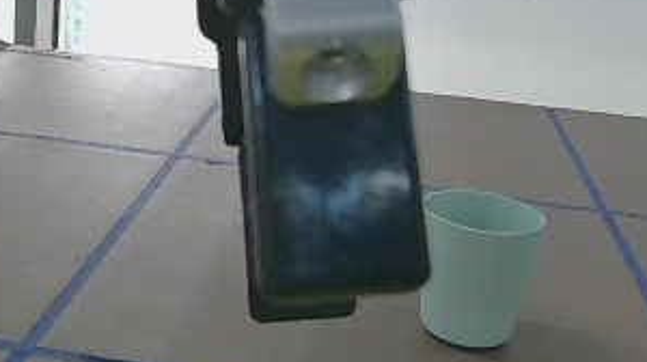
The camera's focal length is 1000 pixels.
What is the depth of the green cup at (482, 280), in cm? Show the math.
Real span ≈ 10.1 cm
Endpoints: (479, 348), (486, 193)
Apparent span = √((486 - 479)² + (348 - 193)²) = 155 px
Depth = focal length · real span / apparent span = 1000 · 10.1 / 155 = 65.2 cm
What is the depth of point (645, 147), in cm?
113.5
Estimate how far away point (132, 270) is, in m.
0.714
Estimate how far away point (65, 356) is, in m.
0.590
